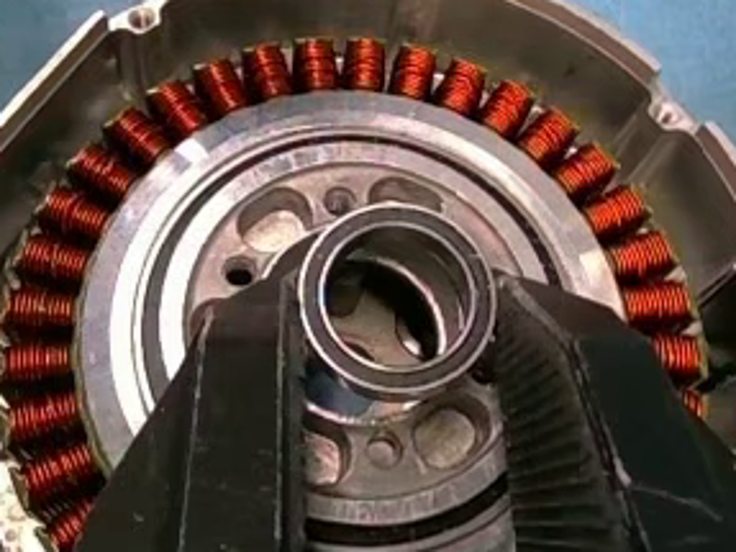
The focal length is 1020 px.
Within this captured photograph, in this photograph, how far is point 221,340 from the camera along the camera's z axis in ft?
0.28

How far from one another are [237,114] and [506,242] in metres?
0.03

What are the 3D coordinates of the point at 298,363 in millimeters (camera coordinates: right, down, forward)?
(-6, 7, 85)

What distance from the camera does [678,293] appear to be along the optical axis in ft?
0.39

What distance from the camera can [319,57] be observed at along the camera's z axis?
0.401 feet

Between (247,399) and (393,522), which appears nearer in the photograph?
(247,399)

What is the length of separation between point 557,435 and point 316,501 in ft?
0.09

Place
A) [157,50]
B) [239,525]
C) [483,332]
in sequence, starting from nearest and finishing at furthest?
[239,525] < [483,332] < [157,50]

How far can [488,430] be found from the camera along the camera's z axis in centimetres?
10.2

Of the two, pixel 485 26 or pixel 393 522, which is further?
pixel 485 26

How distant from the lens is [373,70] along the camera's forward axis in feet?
0.41

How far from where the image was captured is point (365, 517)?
0.10 meters

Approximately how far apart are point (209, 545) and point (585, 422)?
2.9 cm

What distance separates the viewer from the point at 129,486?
0.07 metres

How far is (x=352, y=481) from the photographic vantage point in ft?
0.33

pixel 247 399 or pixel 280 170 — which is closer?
pixel 247 399

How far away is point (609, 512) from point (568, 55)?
6.8 cm

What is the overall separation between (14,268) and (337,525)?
0.05 metres

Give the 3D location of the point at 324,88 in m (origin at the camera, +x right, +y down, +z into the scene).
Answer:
(-0.005, -0.022, 0.122)

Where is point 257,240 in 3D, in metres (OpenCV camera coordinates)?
(-0.012, -0.004, 0.114)

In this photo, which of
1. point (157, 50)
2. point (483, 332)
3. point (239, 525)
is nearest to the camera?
point (239, 525)

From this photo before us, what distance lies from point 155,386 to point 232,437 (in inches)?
1.34

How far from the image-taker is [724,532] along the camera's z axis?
68mm
